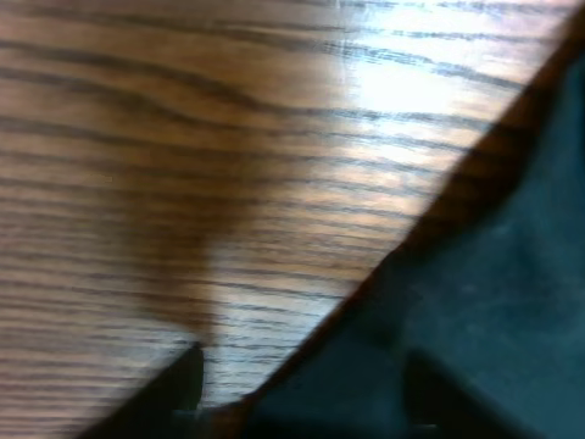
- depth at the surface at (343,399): 4.4 inches
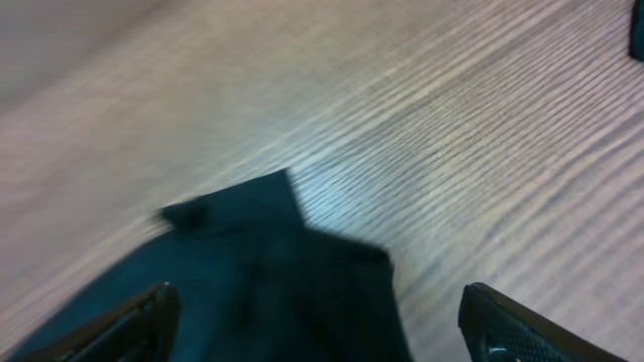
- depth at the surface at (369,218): 8.0 inches
